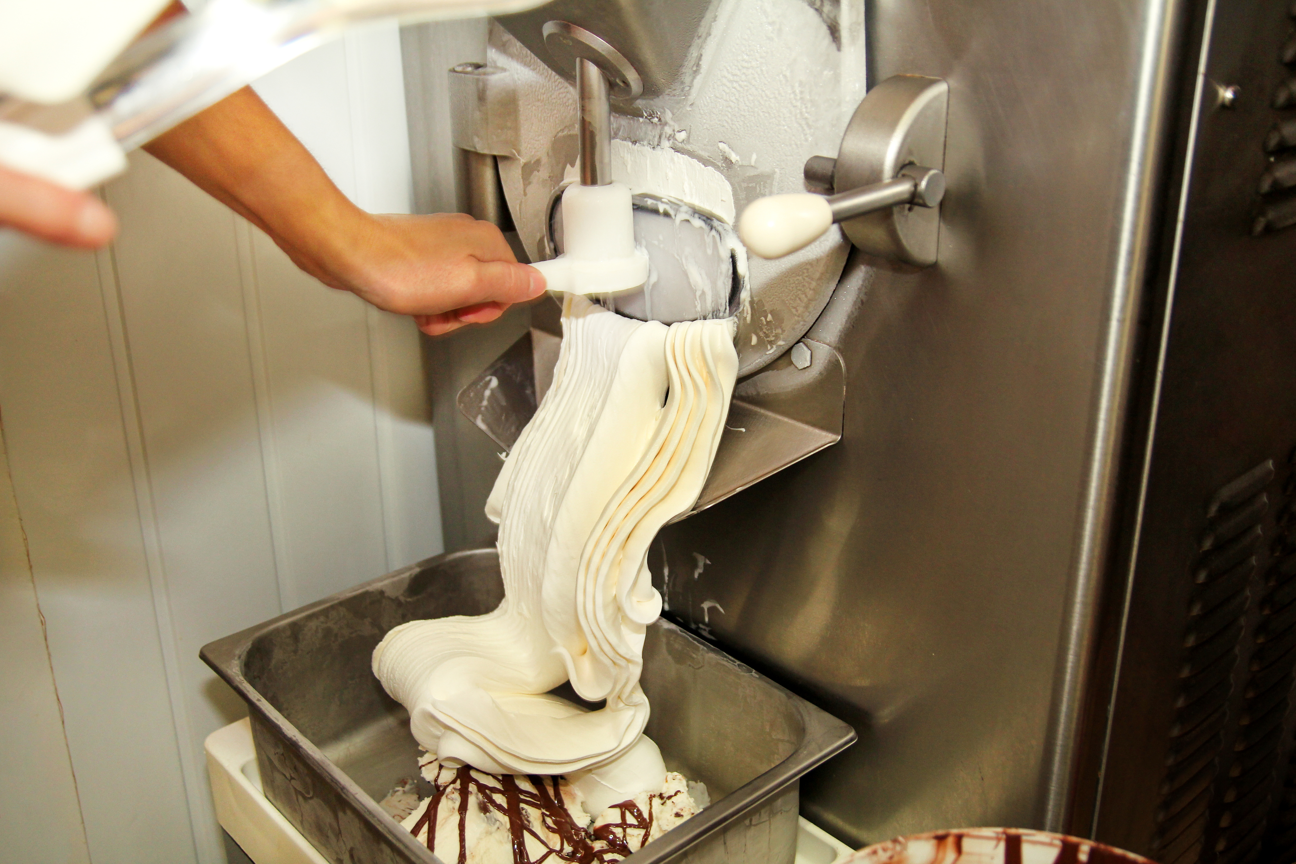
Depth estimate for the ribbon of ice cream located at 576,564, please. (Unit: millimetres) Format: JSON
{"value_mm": 963}
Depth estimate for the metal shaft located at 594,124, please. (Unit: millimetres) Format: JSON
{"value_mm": 948}
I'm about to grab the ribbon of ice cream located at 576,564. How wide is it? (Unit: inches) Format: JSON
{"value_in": 5.1}
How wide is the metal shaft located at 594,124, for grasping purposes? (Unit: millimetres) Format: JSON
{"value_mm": 22}
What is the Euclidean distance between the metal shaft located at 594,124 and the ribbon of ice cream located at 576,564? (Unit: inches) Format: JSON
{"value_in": 11.4}
